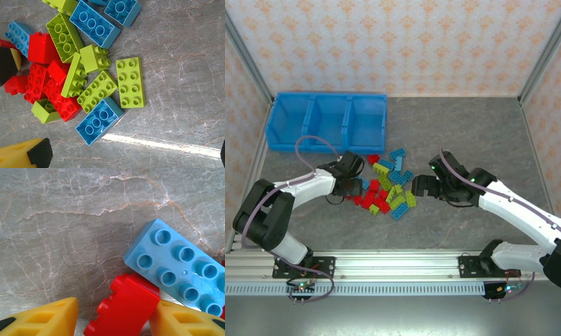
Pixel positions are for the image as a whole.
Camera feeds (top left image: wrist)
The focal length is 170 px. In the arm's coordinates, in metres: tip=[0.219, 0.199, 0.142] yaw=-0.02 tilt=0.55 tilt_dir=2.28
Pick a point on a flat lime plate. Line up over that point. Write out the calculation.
Flat lime plate: pixel (130, 82)
Where the gripper would land: (175, 104)
Offset right in the picture: about -0.056 m
Offset up in the picture: about 0.027 m
Picture right, in the arm's axes = (cos(yaw), sin(yaw)) = (cos(-0.02), sin(-0.02)) = (1.000, -0.020)
Picture up, in the arm's axes = (-sin(yaw), cos(yaw)) = (0.020, 1.000)
Move = offset right * picture right + offset up * picture up = -0.056 * (1.000, -0.020) + 0.027 * (0.020, 1.000) = (-0.055, 0.028) m
Target = tip + move = (0.219, 0.199) + (-0.055, 0.028) = (0.164, 0.227) m
Distance to move = sqrt((-0.055)^2 + 0.028^2) = 0.062 m
Lined up already (within 0.02 m)? 0.062 >= 0.02, so no
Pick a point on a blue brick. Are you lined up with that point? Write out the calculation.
Blue brick: pixel (99, 120)
Where the gripper would land: (175, 104)
Offset right in the picture: about -0.094 m
Offset up in the picture: about -0.022 m
Picture right, in the arm's axes = (cos(yaw), sin(yaw)) = (cos(-0.02), sin(-0.02)) = (1.000, -0.020)
Picture up, in the arm's axes = (-sin(yaw), cos(yaw)) = (0.020, 1.000)
Move = offset right * picture right + offset up * picture up = -0.094 * (1.000, -0.020) + (-0.022) * (0.020, 1.000) = (-0.094, -0.020) m
Target = tip + move = (0.219, 0.199) + (-0.094, -0.020) = (0.125, 0.179) m
Distance to move = sqrt((-0.094)^2 + (-0.020)^2) = 0.096 m
Lined up (within 0.02 m)? 0.096 >= 0.02, so no
